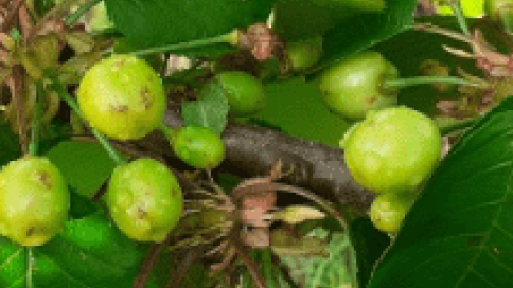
**depth from camera for the green fruit with brown blemish at 30,200
Measure in meters.**
0.233m

**depth from camera for the hail-damaged fruit at 122,97
Measure in meters.**
0.237m

**depth from camera for the surface at 506,186
Measure in meters.**
0.232m

